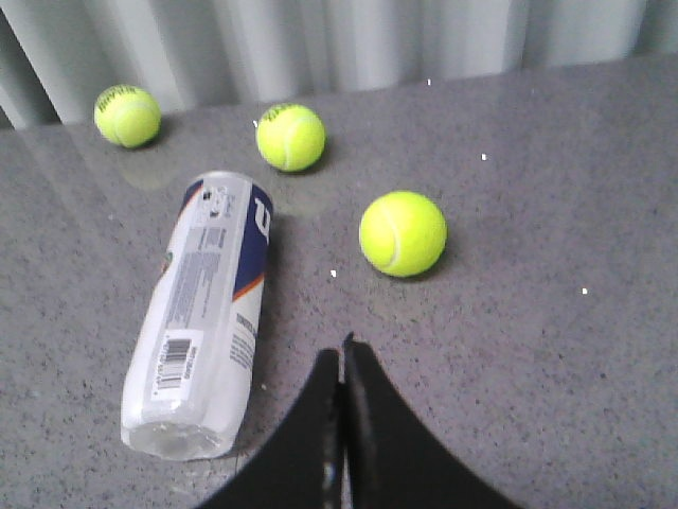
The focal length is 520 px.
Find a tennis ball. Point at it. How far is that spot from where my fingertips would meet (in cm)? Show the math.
Where the fingertips would meet: pixel (349, 385), depth ≈ 11.7 cm
Tennis ball: pixel (404, 227), depth ≈ 38.0 cm
Forward = object depth - fingertip depth = 38.0 - 11.7 = 26.3 cm
Right of the fingertips ≈ 4.7 cm
Down from the fingertips ≈ -4.3 cm
Straight-line distance = √(forward² + right² + down²) = √(26.3² + 4.7² + (-4.3)²) = 27.1 cm
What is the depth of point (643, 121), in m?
0.535
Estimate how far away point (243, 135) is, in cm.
59.8
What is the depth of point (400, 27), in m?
0.613
